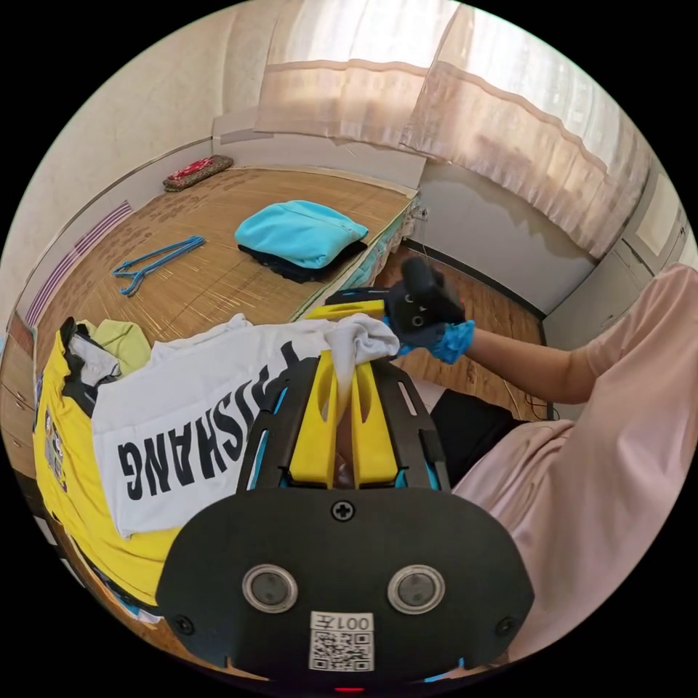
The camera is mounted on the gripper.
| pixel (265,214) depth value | 40.8 centimeters |
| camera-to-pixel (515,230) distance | 102.2 centimeters |
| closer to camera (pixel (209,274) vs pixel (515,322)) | pixel (209,274) |
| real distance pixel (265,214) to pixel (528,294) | 203.5 centimeters |
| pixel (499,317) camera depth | 134.5 centimeters |
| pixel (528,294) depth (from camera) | 136.2 centimeters |
